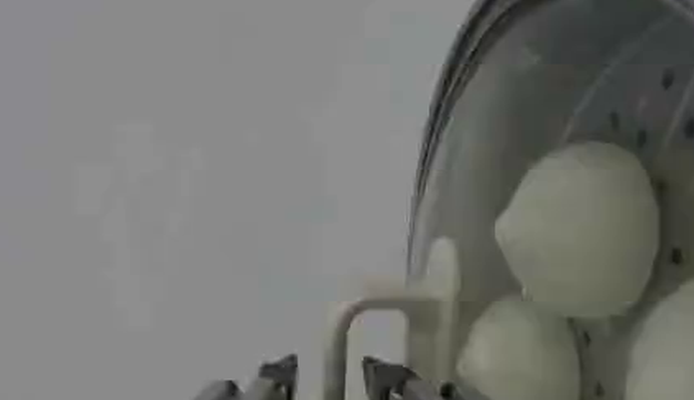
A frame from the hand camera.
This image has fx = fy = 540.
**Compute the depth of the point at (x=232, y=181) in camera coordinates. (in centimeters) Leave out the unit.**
50.8

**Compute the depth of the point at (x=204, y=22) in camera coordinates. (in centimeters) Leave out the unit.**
51.1

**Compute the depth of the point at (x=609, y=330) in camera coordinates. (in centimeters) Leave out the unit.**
25.5

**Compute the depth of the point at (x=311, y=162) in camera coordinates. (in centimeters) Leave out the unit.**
51.7

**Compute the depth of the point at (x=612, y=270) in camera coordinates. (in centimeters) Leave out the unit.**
22.8

